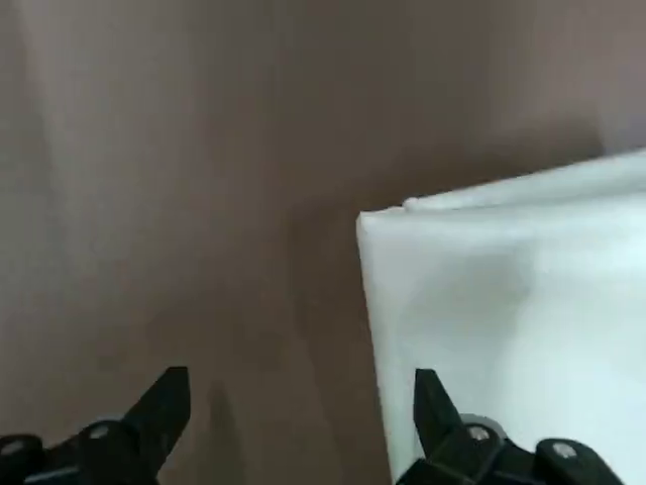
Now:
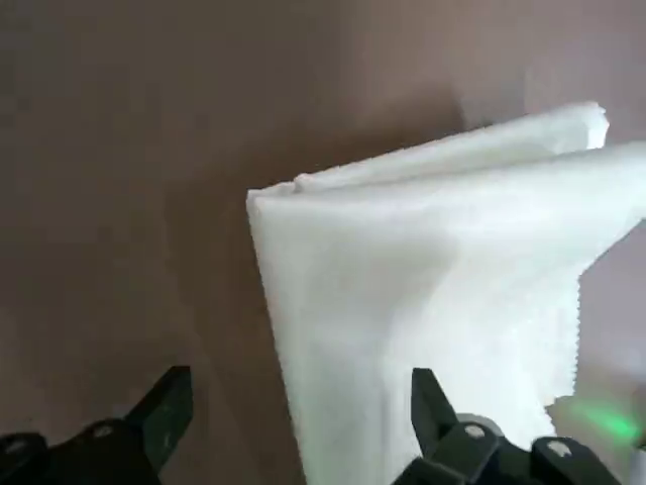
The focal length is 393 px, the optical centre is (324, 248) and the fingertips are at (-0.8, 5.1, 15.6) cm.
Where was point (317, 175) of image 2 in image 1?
[426, 199]
